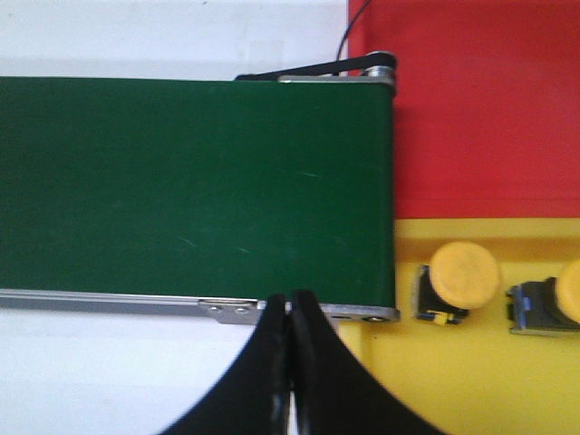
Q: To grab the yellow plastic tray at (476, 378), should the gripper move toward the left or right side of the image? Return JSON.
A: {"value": "right"}
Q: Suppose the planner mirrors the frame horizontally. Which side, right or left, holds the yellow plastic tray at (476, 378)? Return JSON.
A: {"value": "left"}
